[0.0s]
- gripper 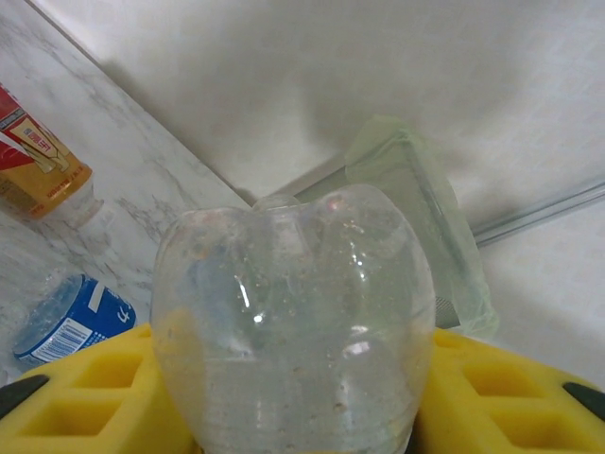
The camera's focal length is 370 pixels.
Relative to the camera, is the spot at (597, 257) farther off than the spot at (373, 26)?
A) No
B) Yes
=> B
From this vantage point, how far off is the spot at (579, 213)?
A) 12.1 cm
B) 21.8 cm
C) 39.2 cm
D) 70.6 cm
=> D
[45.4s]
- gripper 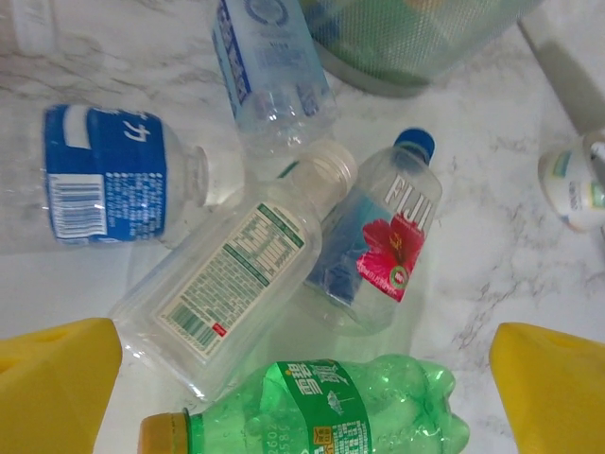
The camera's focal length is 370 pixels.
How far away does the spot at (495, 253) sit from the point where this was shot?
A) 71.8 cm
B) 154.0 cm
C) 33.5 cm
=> C
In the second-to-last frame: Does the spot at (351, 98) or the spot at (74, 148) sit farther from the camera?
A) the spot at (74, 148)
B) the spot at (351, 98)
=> B
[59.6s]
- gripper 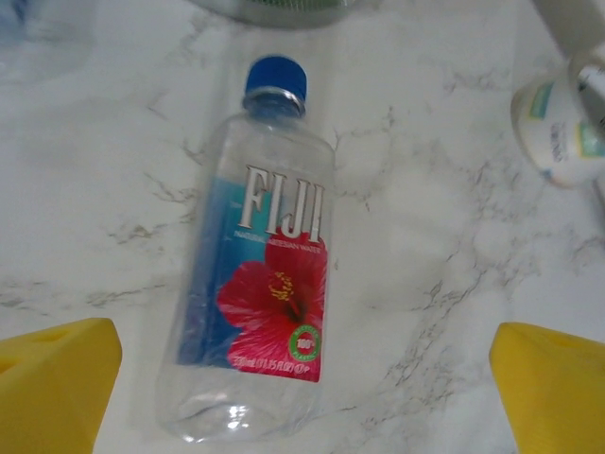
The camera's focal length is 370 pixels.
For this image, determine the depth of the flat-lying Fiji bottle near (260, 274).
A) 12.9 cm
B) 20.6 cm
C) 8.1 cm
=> A
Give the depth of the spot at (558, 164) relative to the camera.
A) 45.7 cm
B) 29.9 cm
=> B
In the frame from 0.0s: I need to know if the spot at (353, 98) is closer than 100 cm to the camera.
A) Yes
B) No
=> A
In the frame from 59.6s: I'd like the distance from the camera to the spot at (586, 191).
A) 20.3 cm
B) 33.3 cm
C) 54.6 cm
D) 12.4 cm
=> B
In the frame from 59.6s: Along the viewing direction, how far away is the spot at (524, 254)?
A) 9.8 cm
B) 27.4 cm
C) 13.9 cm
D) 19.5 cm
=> B
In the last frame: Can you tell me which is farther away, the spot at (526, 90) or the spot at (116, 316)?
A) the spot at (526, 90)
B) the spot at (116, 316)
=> A
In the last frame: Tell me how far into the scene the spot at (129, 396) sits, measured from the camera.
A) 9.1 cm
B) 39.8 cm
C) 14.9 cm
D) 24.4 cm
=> C
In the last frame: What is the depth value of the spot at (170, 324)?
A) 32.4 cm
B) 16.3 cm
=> B
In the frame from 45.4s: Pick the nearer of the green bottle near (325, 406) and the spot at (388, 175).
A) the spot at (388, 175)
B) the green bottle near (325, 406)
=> B
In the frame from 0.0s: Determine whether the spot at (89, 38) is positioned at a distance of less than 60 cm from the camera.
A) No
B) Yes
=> B
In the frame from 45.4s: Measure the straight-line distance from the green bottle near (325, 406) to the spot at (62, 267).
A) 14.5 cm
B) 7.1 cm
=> A
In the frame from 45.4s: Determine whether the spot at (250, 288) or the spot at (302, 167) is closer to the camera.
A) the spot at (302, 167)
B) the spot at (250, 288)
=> B
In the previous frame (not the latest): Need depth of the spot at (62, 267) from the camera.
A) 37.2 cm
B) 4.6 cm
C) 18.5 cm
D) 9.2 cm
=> C
